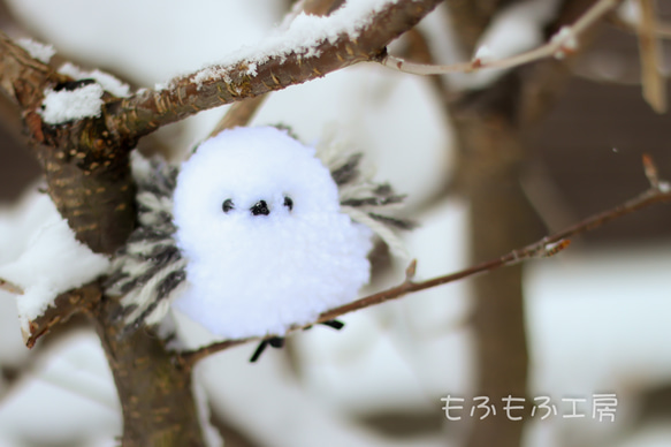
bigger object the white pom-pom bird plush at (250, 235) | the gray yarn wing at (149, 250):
The white pom-pom bird plush.
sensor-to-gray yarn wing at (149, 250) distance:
23.6 cm.
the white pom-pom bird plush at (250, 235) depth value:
22.6 cm.
